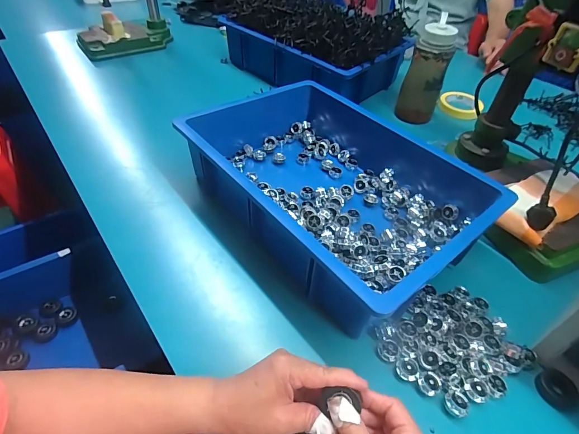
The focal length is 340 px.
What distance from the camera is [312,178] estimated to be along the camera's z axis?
0.660m

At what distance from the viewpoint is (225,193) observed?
54.4cm

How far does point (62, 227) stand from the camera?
1214 mm

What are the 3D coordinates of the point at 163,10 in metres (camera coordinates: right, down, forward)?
(-0.575, -0.939, 1.537)

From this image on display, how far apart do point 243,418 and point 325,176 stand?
17.90 inches

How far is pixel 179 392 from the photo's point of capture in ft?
1.051

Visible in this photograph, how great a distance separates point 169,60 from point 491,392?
1.189 m

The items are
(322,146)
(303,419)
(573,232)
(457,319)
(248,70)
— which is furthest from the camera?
(248,70)

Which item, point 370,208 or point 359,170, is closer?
point 370,208

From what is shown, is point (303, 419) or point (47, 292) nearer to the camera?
point (303, 419)

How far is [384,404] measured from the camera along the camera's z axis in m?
0.319

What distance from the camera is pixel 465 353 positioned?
40.3 cm

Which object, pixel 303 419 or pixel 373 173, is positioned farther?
pixel 373 173

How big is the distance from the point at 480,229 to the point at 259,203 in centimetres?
28.4

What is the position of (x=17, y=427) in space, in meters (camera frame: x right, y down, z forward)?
(-0.231, 0.179, 0.286)

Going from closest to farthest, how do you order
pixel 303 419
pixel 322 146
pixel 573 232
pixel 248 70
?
1. pixel 303 419
2. pixel 573 232
3. pixel 322 146
4. pixel 248 70

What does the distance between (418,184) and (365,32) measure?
1.511ft

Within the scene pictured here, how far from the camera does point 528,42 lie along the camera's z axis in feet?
1.723

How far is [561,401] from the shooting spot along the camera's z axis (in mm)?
401

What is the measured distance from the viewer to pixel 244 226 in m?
0.544

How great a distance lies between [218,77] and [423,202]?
746 millimetres

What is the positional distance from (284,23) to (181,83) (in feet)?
1.229

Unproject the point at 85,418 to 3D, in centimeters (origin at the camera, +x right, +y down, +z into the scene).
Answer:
(-18.3, 18.0, 30.2)
